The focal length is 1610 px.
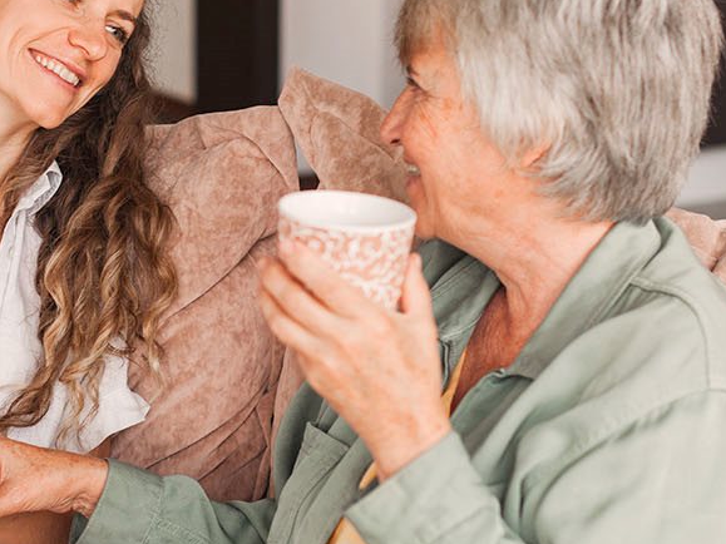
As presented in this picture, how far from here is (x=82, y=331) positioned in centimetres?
158

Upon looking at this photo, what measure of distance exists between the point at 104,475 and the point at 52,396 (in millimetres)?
125

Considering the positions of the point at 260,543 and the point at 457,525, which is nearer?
the point at 457,525

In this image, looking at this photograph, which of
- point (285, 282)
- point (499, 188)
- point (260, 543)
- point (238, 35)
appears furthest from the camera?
point (238, 35)

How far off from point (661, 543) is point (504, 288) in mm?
342

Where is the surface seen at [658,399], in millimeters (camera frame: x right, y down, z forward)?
(193, 83, 1071)

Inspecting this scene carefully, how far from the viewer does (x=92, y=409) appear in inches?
62.2

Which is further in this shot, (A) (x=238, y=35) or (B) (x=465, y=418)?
(A) (x=238, y=35)

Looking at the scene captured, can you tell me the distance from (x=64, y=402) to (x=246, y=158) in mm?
306

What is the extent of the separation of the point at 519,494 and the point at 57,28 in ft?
2.37

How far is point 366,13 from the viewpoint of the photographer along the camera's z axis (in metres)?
5.59

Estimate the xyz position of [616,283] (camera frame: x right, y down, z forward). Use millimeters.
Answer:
(186, 9, 1202)

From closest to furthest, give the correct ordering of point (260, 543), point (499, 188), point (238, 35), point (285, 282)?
point (285, 282) → point (499, 188) → point (260, 543) → point (238, 35)

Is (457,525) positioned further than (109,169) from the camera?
No

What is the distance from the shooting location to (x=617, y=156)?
1137 millimetres

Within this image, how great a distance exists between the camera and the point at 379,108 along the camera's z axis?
5.56 ft

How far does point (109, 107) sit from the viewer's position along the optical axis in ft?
5.66

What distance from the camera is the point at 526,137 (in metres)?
1.13

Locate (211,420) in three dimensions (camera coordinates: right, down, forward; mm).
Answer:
(-152, 149, 1609)

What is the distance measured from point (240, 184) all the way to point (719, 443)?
2.25ft

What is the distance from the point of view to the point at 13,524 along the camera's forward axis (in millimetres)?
1581

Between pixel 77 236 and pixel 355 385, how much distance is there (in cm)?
67

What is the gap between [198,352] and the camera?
1600 millimetres
